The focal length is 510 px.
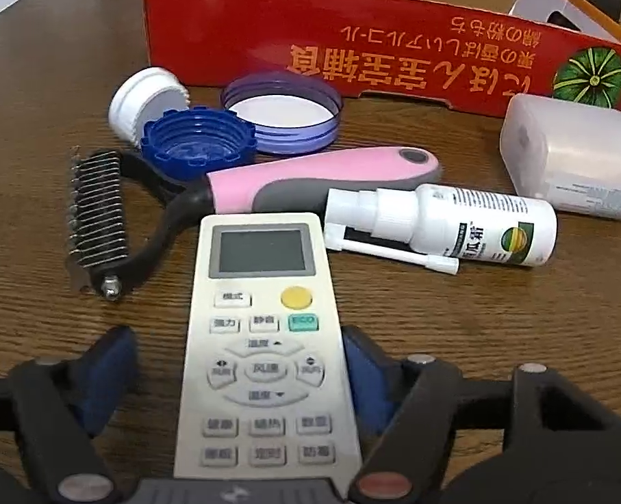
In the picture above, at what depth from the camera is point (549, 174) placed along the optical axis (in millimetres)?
229

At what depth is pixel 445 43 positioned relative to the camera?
0.281m

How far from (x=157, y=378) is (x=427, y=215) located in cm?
11.7

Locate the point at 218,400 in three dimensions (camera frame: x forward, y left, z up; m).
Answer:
(0.131, 0.024, -0.040)

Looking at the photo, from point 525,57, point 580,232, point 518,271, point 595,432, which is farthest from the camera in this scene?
point 525,57

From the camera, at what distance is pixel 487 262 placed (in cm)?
21.5

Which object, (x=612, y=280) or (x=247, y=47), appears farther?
(x=247, y=47)

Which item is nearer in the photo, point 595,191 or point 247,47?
point 595,191

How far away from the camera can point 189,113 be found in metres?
0.235

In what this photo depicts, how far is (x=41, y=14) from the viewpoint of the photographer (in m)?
0.415

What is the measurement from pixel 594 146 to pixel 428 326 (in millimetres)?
135

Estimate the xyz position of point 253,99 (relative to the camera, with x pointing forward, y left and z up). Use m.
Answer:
(0.287, 0.032, 0.089)

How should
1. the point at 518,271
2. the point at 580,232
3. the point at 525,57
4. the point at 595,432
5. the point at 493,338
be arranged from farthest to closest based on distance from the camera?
the point at 525,57 > the point at 580,232 > the point at 518,271 > the point at 493,338 > the point at 595,432

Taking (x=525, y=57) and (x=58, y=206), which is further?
(x=525, y=57)

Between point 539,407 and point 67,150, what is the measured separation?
251 millimetres

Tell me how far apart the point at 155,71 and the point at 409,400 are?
0.207m

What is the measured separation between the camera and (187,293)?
0.618 feet

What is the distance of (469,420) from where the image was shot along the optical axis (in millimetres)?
98

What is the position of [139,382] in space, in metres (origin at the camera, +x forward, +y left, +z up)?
(0.160, 0.056, -0.044)

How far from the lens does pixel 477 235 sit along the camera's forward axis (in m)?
0.197

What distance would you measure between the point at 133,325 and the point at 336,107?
167mm

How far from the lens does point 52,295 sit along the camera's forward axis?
0.181m

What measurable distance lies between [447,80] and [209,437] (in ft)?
0.848
